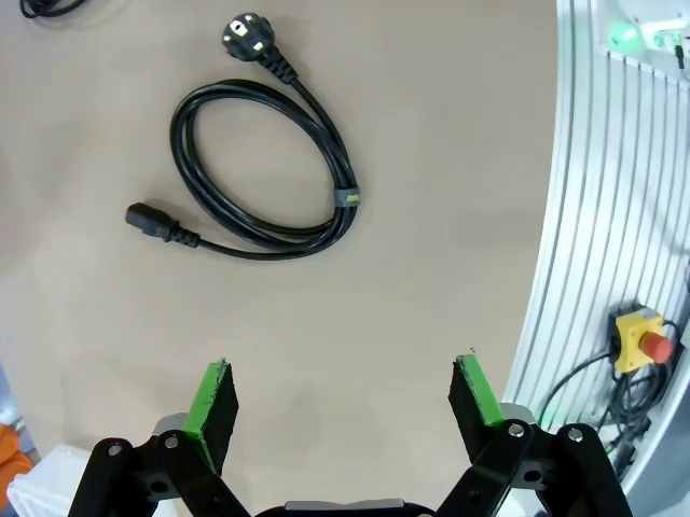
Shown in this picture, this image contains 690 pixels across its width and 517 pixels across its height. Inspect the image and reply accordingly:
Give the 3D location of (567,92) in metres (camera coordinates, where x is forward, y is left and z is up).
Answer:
(0.394, -0.276, 0.214)

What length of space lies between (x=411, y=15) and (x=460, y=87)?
68mm

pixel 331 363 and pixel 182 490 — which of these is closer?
pixel 182 490

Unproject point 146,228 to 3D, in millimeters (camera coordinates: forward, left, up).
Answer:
(276, 154, 29)

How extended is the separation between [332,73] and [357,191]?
0.091m

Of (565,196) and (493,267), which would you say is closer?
(493,267)

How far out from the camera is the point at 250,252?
30.6cm

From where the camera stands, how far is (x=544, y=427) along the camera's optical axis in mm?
548

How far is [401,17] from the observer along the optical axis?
251mm

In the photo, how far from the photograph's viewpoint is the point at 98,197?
29.0 centimetres

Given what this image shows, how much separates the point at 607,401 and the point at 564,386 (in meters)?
0.122

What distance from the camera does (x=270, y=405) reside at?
35.2 cm

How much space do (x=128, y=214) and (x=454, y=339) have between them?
0.292 meters

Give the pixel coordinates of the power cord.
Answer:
(263, 177)

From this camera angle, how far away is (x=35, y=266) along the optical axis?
309 mm

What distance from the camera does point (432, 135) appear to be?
0.916 ft

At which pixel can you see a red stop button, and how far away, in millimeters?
(652, 344), 408 millimeters

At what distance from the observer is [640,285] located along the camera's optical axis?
47.5cm

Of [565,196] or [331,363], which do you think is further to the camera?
[565,196]
